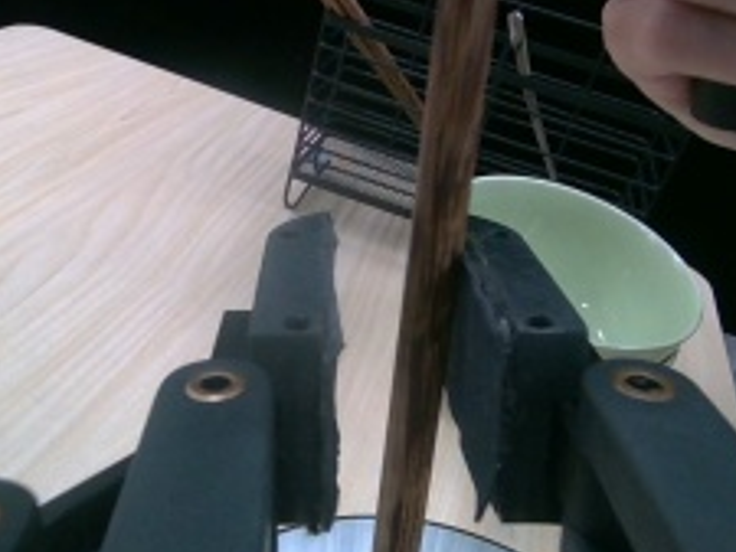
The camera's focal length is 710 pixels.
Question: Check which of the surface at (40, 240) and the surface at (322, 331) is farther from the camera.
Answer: The surface at (40, 240) is further away.

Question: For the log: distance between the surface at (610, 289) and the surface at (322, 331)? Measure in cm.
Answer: They're about 31.0 cm apart.

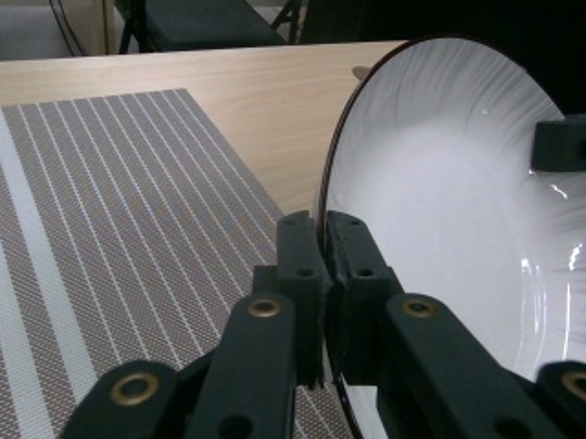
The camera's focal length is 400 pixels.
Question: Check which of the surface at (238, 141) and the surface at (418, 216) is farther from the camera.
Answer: The surface at (238, 141) is further away.

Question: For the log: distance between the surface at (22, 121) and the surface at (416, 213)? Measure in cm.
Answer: They're about 29.2 cm apart.

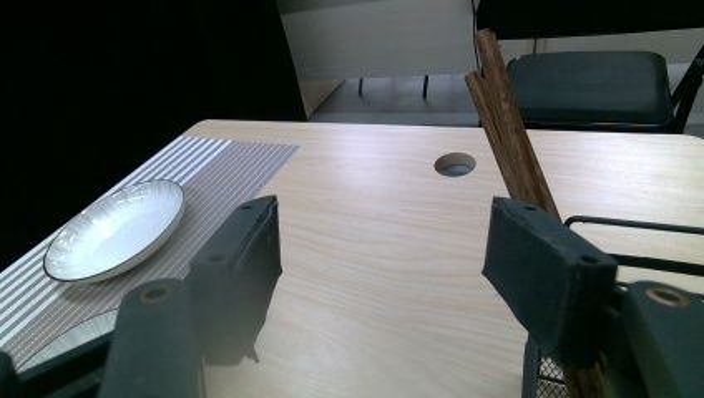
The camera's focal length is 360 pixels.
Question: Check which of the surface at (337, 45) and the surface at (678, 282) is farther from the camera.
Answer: The surface at (337, 45) is further away.

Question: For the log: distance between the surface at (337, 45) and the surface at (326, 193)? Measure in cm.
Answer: They're about 144.9 cm apart.

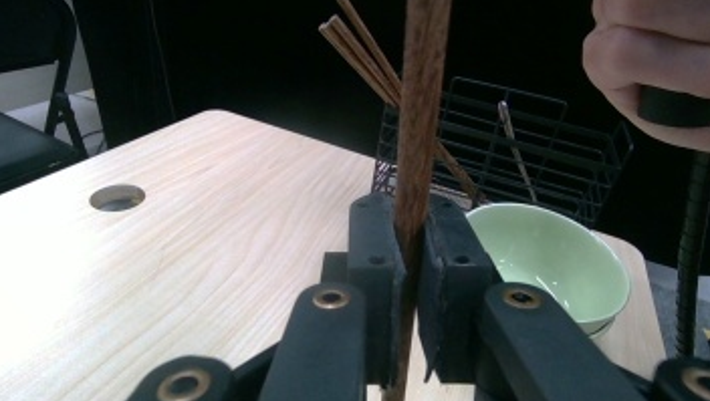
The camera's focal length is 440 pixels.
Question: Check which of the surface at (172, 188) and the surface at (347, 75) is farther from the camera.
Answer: The surface at (347, 75) is further away.

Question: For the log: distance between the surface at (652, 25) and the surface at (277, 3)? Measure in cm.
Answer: They're about 119.8 cm apart.

